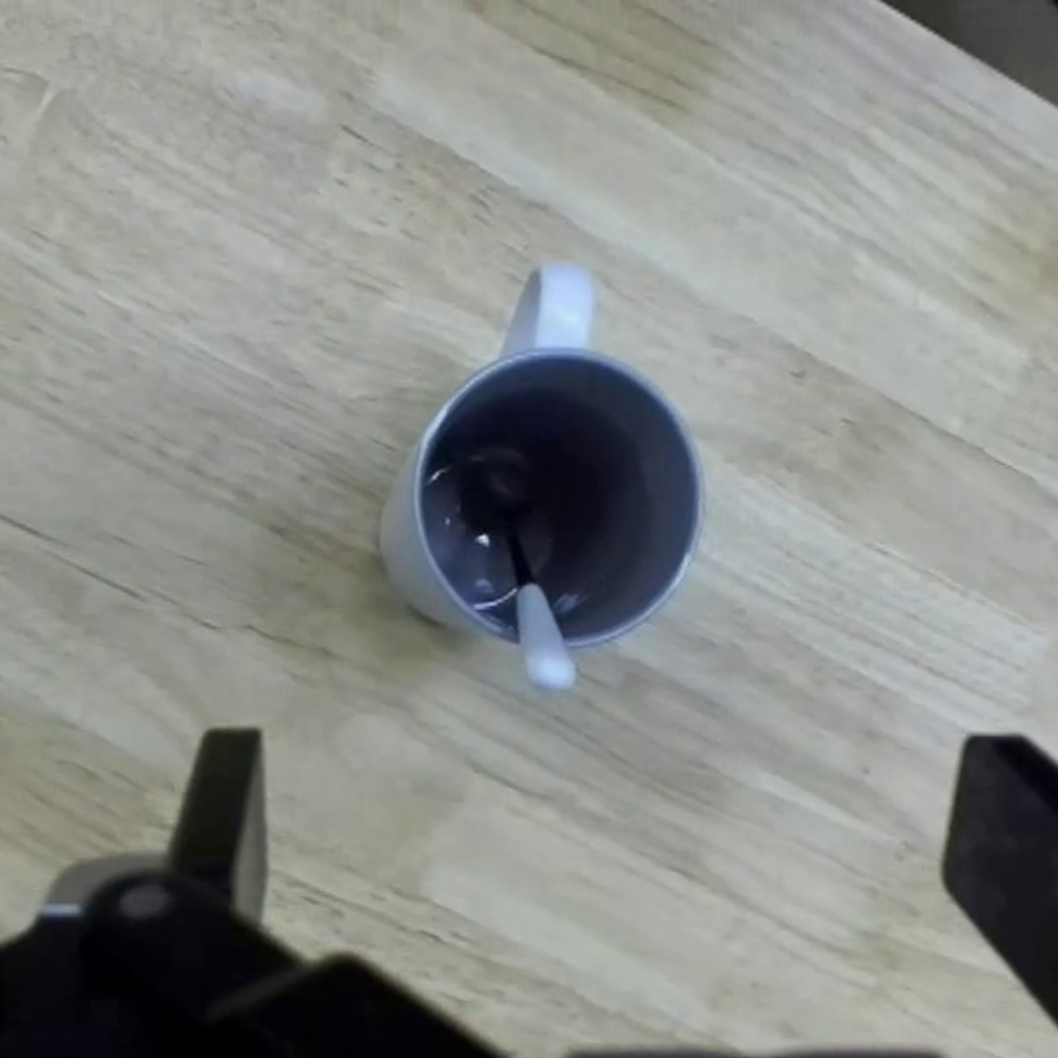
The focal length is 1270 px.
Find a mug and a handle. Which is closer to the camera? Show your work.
Mug: pixel (549, 480), depth ≈ 45.6 cm
Handle: pixel (549, 324), depth ≈ 37.4 cm
Comparison: 37.4 < 45.6
Closer to the camera: handle
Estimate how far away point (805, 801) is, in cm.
49.9
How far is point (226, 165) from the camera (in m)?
0.472
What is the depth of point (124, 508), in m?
0.467
